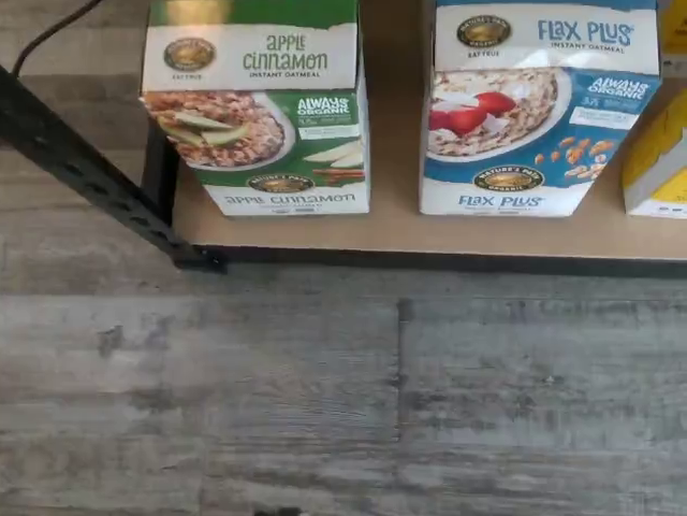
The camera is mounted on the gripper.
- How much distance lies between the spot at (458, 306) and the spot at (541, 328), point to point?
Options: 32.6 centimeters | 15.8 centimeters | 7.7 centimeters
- 7.7 centimeters
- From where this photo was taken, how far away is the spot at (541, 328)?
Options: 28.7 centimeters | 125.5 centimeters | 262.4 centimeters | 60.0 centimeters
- 60.0 centimeters
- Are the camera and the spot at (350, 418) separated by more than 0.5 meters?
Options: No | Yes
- Yes
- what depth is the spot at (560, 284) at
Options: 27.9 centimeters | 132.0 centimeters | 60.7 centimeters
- 60.7 centimeters
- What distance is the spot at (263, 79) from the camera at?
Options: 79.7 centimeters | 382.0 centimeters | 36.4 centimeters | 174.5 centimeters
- 36.4 centimeters
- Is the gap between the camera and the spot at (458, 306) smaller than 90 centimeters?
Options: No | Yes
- Yes
